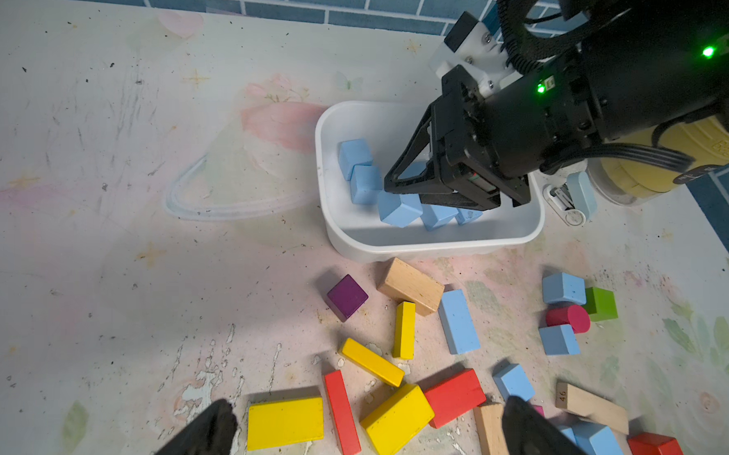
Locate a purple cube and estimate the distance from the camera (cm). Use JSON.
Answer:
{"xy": [347, 295], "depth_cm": 25.7}

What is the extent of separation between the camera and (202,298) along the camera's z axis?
0.258 m

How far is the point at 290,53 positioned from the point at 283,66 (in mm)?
27

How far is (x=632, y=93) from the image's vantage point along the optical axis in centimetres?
12.2

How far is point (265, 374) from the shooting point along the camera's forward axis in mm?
242

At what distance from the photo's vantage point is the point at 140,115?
32.2cm

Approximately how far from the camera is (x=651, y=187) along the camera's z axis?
0.382m

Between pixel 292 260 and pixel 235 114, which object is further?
pixel 235 114

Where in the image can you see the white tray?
(430, 247)

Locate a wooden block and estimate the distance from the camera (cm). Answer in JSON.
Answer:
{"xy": [409, 286], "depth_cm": 27.3}

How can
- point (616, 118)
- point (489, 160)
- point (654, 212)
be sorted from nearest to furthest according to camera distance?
point (616, 118), point (489, 160), point (654, 212)

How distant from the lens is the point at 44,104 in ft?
0.997

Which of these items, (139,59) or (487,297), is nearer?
(487,297)

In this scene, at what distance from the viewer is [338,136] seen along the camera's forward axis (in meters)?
0.327

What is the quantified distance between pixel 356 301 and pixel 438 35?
0.474 metres

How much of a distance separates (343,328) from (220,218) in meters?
0.167

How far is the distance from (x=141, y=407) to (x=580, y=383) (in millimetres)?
436

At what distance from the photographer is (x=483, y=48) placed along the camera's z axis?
19.7 centimetres

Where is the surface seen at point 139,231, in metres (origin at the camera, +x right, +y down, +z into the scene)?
(-0.219, 0.004, 0.271)

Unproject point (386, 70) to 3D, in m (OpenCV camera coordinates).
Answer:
(0.033, -0.225, 0.440)
